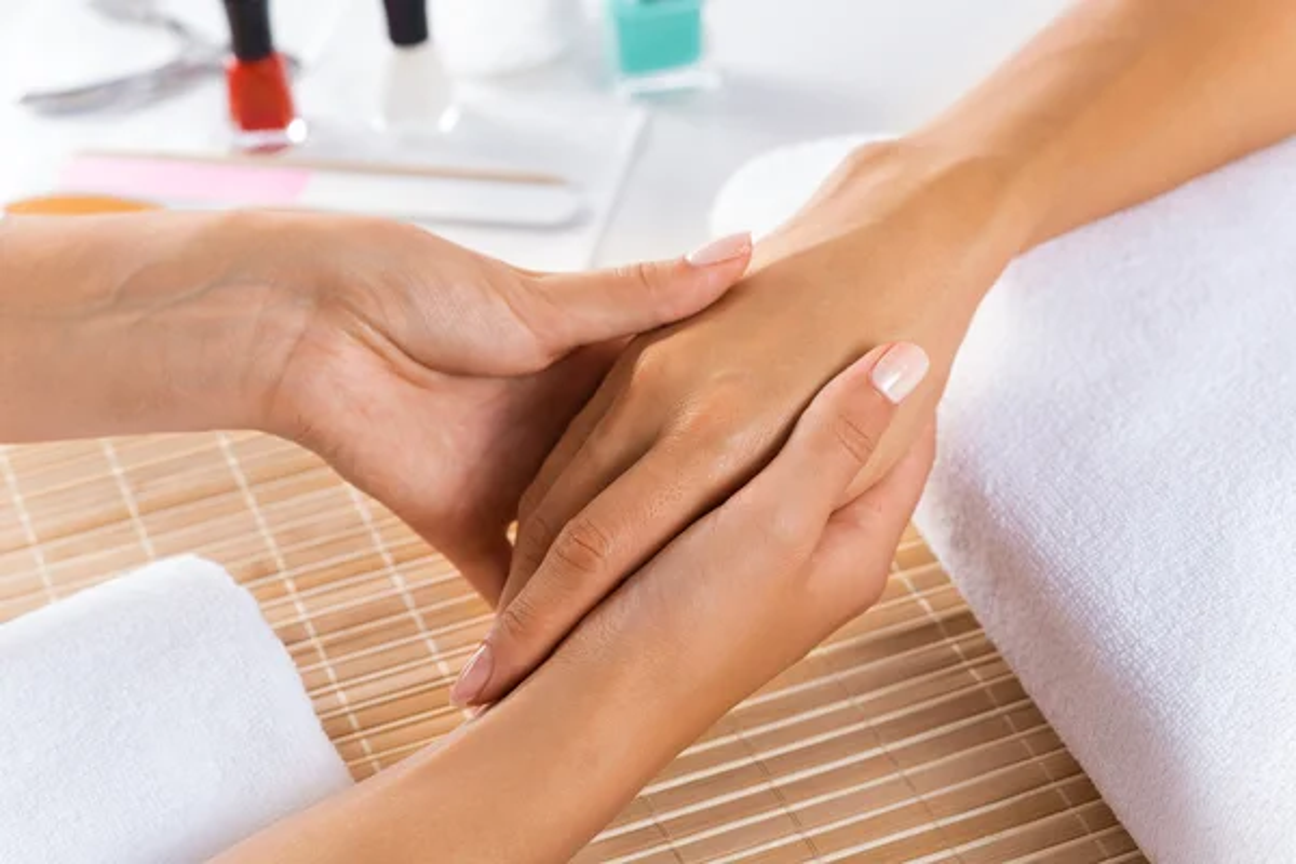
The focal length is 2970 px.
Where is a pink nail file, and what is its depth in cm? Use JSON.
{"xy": [325, 193], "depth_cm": 97.2}
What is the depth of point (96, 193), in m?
0.97
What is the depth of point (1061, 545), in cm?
73.5
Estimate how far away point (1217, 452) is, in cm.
73.4
